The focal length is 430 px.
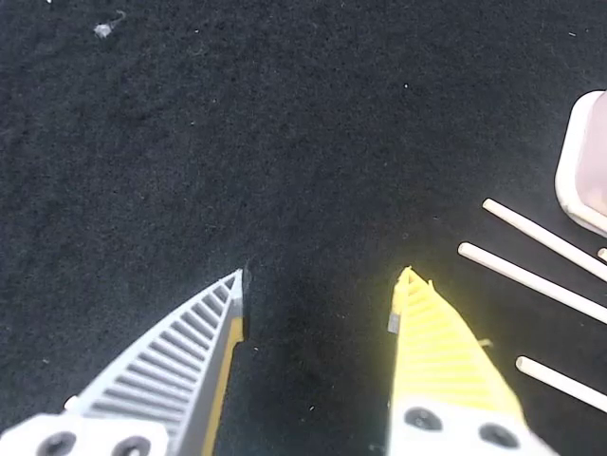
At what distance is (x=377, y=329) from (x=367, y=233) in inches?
1.50

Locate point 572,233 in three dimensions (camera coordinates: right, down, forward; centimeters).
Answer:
(12.2, 0.5, 19.0)

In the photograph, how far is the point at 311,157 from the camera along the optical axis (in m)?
0.183

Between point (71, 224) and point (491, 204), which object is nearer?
point (71, 224)

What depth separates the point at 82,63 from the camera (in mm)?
182

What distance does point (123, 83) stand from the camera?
0.181 m

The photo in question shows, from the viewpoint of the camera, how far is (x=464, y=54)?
0.211 m

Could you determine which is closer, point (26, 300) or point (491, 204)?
point (26, 300)

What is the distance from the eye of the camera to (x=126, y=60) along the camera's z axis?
0.605 feet

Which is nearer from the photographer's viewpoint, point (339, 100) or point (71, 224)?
point (71, 224)

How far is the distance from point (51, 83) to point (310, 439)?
171 millimetres

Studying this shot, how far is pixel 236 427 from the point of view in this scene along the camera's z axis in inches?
5.90

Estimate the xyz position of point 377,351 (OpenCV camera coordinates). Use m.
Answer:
(0.032, 0.049, 0.164)

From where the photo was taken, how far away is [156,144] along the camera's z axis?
0.176 m

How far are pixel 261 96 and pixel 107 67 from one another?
65 mm

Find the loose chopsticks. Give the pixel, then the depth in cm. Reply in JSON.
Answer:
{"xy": [531, 275], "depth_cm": 18.1}

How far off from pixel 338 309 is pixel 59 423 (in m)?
0.111

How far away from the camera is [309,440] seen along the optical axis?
15.2 cm
